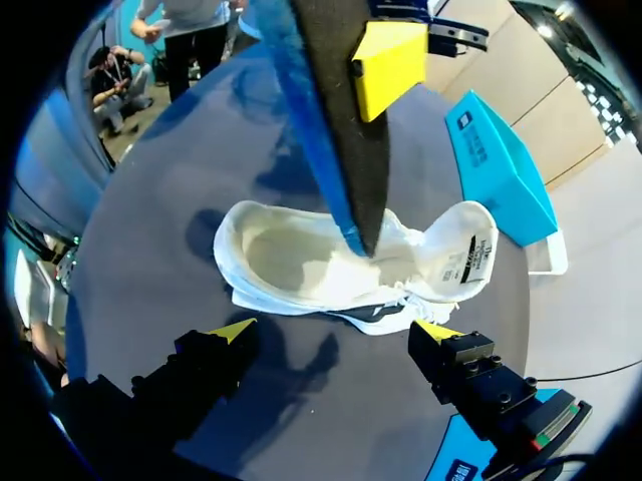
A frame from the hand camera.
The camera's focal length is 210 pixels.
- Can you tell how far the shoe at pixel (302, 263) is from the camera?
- 20.9 centimeters.
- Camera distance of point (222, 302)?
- 19.8 centimeters.
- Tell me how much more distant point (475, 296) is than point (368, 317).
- 12.1 centimeters.
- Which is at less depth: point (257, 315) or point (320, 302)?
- Point (320, 302).
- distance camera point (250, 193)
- 24.6 centimeters.
